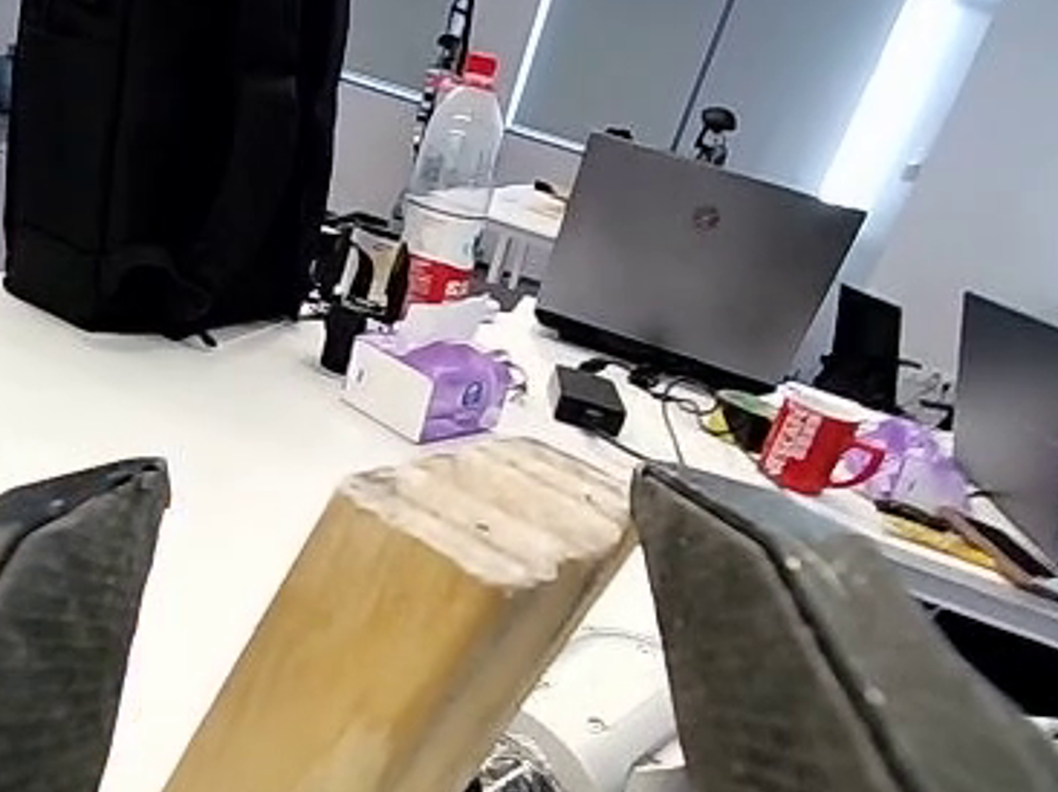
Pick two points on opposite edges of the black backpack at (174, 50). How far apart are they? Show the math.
Actual span ≈ 25.2 cm
Opposite edges: (21, 32), (339, 71)
Span in pixels = √((339 - 21)² + (71 - 32)²) = 320 px
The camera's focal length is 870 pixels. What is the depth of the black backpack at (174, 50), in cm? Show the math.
Depth = focal length · actual span / span in pixels = 870 · 25.2 / 320 = 68.5 cm
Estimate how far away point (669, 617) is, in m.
0.093
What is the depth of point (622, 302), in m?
1.162
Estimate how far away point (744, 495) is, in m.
0.082
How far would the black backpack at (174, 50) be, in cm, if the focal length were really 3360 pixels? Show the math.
Depth = focal length · actual span / span in pixels = 3360 · 25.2 / 320 = 264.6 cm
